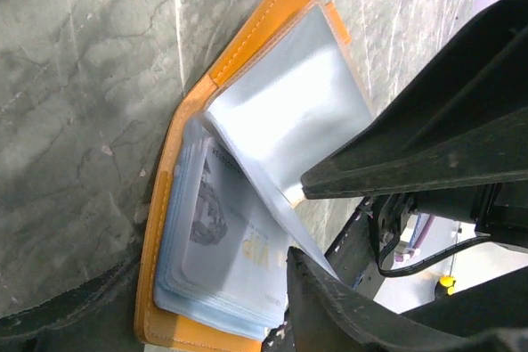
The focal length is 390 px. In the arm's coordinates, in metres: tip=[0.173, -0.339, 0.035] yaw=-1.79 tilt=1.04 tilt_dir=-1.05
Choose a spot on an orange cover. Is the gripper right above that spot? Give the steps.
Orange cover: pixel (166, 330)
Where the gripper would land: (217, 252)
Gap right in the image ≈ -0.027 m
Gap up in the image ≈ -0.021 m
Image right, in the arm's axes = (cos(yaw), sin(yaw)) = (cos(-1.79), sin(-1.79)) = (-0.217, -0.976)
Image up, in the arm's axes = (-sin(yaw), cos(yaw)) = (0.976, -0.217)
Move = gap right × image right + gap up × image up = -0.027 × (-0.217, -0.976) + (-0.021) × (0.976, -0.217) = (-0.015, 0.031) m
Target = tip + move = (0.173, -0.339) + (-0.015, 0.031) = (0.158, -0.308) m
Distance to move = √((-0.015)² + 0.031²) = 0.034 m
Lined up (within 0.02 m)? 0.034 ≥ 0.02, so no
